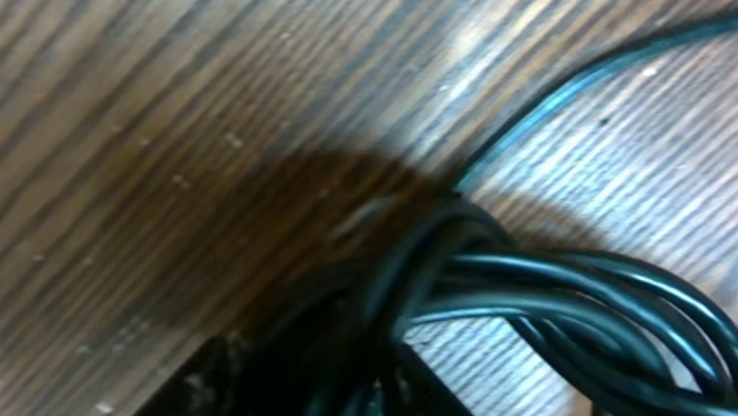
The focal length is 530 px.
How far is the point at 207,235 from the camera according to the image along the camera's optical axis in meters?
0.102

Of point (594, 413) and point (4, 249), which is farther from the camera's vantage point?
point (594, 413)

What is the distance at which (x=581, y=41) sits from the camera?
0.331 ft

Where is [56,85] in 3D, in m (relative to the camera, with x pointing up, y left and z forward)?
(0.022, 0.056, 0.089)

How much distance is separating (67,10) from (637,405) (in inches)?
4.86

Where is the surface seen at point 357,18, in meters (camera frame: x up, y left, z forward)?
(0.034, 0.002, 0.093)

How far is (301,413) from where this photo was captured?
0.307 ft

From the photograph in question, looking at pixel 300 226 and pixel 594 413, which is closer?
pixel 300 226

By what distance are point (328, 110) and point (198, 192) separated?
2.9 cm

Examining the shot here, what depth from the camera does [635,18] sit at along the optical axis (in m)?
0.101

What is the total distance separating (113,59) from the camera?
8.9 cm

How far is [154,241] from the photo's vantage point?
0.330 ft

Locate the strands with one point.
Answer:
(560,295)

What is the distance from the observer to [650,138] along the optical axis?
10.9 centimetres

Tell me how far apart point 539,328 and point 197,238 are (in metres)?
0.069

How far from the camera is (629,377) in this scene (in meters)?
0.103

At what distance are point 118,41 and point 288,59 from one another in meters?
0.030
